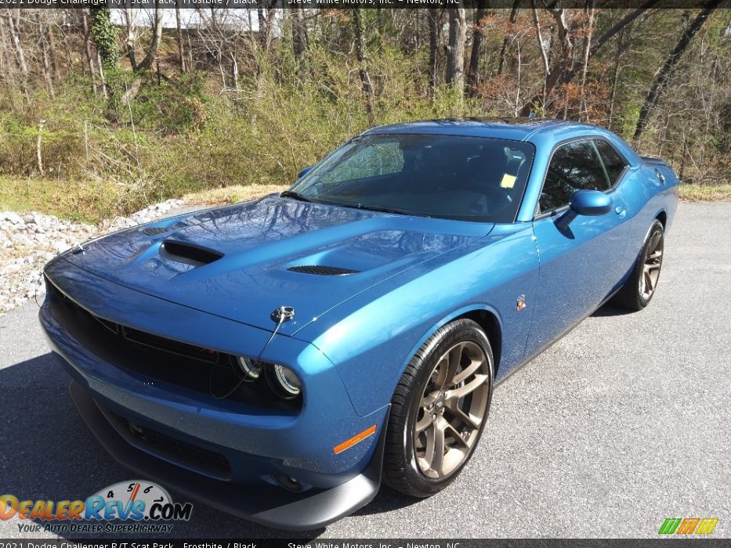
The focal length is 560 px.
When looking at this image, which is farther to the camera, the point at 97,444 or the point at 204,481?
the point at 97,444

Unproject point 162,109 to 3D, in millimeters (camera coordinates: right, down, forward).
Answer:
(-9459, -7690, 26129)

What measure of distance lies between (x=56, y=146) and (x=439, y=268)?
14.7 metres

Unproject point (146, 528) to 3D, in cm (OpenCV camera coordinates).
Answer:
(-86, 100, 220)

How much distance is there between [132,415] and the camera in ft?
6.84

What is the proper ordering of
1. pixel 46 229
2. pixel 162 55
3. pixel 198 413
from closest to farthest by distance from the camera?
pixel 198 413 < pixel 46 229 < pixel 162 55

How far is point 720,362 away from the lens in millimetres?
3683

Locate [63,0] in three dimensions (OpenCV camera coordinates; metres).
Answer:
(-14.51, -13.18, 26.95)

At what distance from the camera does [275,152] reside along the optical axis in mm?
11365

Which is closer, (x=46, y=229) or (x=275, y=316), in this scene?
(x=275, y=316)

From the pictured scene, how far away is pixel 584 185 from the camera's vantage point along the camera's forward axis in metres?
3.63

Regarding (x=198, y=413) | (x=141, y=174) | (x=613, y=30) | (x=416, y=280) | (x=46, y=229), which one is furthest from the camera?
(x=613, y=30)

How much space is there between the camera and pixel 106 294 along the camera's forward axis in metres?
2.20

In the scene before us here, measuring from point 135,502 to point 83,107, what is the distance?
16633 millimetres

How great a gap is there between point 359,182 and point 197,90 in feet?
89.5

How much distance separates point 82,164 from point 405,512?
11.9m

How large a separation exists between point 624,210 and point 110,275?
129 inches

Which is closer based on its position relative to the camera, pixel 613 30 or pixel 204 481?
pixel 204 481

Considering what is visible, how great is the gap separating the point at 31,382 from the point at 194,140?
886cm

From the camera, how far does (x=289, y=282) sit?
216 centimetres

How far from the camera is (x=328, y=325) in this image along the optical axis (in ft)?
6.08

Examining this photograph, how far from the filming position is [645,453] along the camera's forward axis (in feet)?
8.84

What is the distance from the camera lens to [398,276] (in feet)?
7.22
